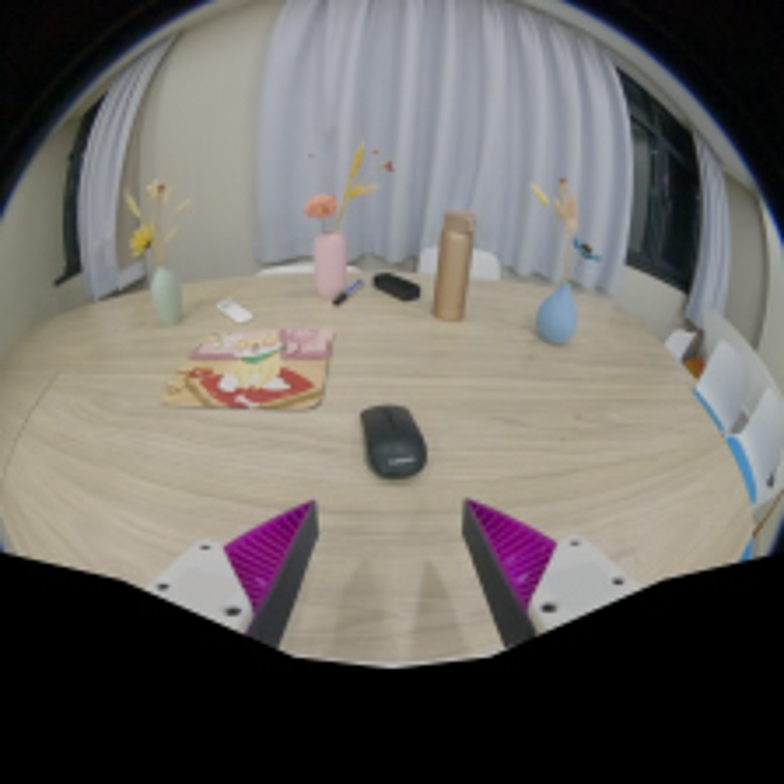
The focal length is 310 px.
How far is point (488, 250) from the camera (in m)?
1.170
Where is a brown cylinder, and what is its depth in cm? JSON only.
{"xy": [456, 250], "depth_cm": 50.0}
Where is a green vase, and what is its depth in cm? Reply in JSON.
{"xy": [166, 292], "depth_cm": 48.0}
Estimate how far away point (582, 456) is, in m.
0.328
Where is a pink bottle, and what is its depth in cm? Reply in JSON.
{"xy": [327, 250], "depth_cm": 57.2}
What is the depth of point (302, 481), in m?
0.287
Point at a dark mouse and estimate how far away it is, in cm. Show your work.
Location: (393, 439)
Edge pixels: (369, 445), (421, 437)
Span in pixels = √((421 - 369)² + (445 - 437)²) = 53 px
Physical span ≈ 5.1 cm
Depth = focal length × physical span / span in pixels = 310 × 5.1 / 53 = 29.8 cm
